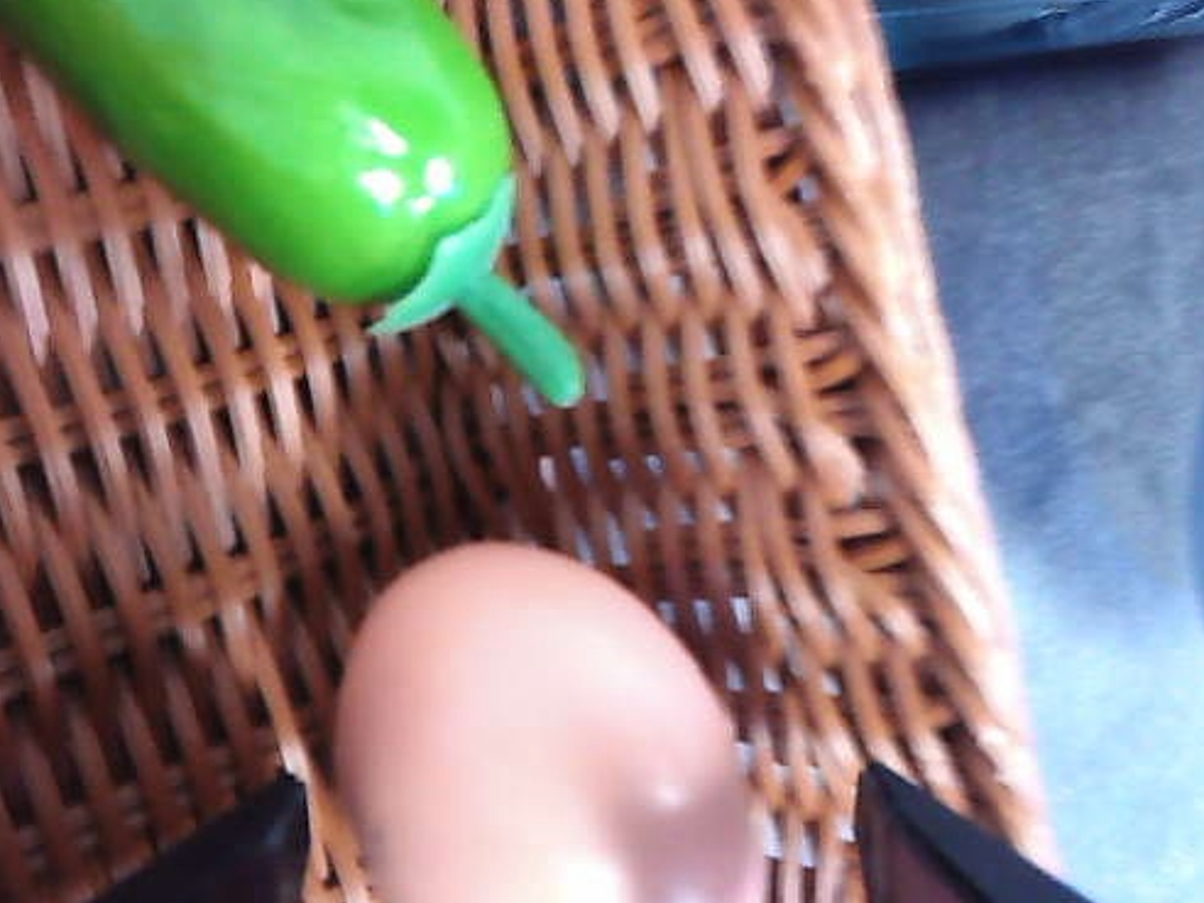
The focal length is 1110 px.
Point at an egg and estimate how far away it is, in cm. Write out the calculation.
Pixel: (537, 769)
Edges: (367, 859), (731, 729)
Span in pixels = sqrt((731 - 367)^2 + (859 - 729)^2) = 387 px
Physical span ≈ 4.4 cm
Depth = focal length * physical span / span in pixels = 1110 * 4.4 / 387 = 12.6 cm
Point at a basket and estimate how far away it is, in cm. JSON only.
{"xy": [108, 480], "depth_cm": 12.4}
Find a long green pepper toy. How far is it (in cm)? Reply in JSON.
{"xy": [292, 84], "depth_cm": 10.2}
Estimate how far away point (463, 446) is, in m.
0.150
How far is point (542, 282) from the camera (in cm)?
13.7
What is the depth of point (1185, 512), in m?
0.271
